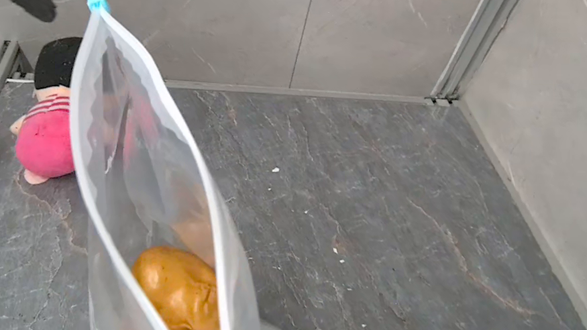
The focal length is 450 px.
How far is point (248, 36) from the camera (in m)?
0.711
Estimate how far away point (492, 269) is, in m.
0.527
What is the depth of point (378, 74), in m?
0.772
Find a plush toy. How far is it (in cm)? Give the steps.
Location: (43, 147)
Opposite edges: (40, 182), (48, 43)
Span in the image = sqrt((48 - 40)**2 + (182 - 43)**2) = 139 px
Physical span ~ 16.5 cm
Distance from the camera = focal length * physical span / span in the image = 450 * 16.5 / 139 = 53.4 cm
